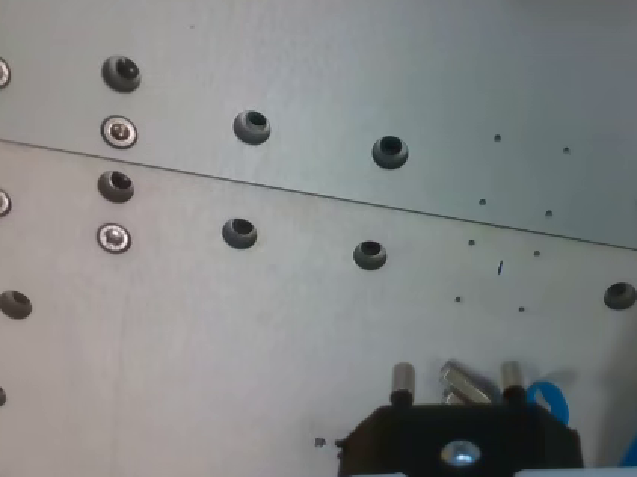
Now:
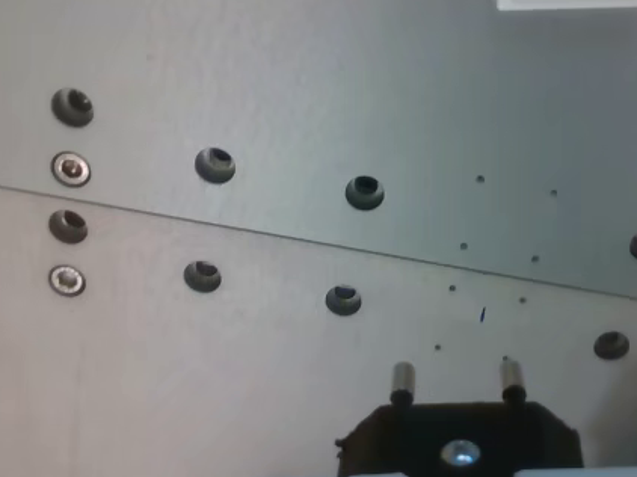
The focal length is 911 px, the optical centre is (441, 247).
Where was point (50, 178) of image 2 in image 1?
[100, 141]
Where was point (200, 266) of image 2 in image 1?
[237, 223]
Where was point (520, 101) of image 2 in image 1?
[533, 63]
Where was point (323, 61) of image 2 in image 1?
[352, 27]
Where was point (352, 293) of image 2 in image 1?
[378, 248]
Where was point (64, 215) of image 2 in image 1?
[111, 175]
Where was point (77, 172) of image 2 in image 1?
[125, 135]
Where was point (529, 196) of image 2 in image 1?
[542, 154]
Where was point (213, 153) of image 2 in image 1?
[250, 116]
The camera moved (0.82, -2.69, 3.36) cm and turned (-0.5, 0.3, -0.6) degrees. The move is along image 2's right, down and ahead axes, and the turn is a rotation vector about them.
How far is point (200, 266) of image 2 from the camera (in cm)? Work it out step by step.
Same point in image 1: (237, 223)
Lens distortion: small
Without the rotation = (237, 223) rotated by (0.5, -0.3, 0.6) degrees = (232, 213)
Parallax in y = 213 - 266 = -53 px
Pixels from centre = 213 - 247 = -34 px
Depth = (focal length × move down - pixels from centre × move ahead) / parallax = (911 × (-2.69) - (-34) × 3.36) / (-53) = (-2450.59 - (-114.24)) / (-53) = -2336.35 / (-53) = 44.1 cm
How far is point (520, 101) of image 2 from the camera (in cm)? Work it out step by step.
Same point in image 1: (533, 63)
Lens distortion: small
Without the rotation = (533, 63) rotated by (0.5, -0.3, 0.6) degrees = (530, 56)
Parallax in y = 56 - 101 = -45 px
Pixels from centre = 56 - 247 = -191 px
Depth = (focal length × move down - pixels from centre × move ahead) / parallax = (911 × (-2.69) - (-191) × 3.36) / (-45) = (-2450.59 - (-641.76)) / (-45) = -1808.83 / (-45) = 40.2 cm
